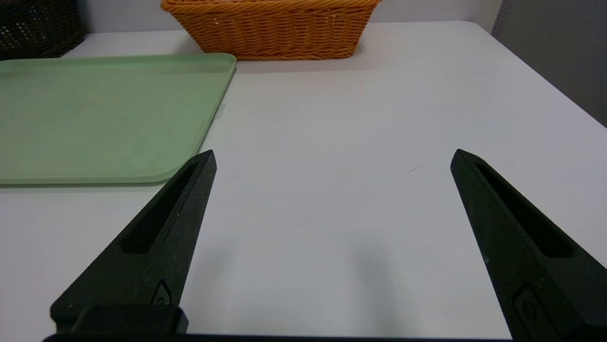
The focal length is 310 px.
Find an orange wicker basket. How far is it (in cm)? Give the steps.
Pixel: (252, 29)
Edge pixels: (186, 29), (363, 29)
Size in the image = 363 - 186 = 177 px
Real size ≈ 24.4 cm
Depth = focal length · real size / size in the image = 310 · 24.4 / 177 = 42.7 cm
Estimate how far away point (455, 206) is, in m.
0.235
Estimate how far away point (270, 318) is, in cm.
17.8
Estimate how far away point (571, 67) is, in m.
0.680
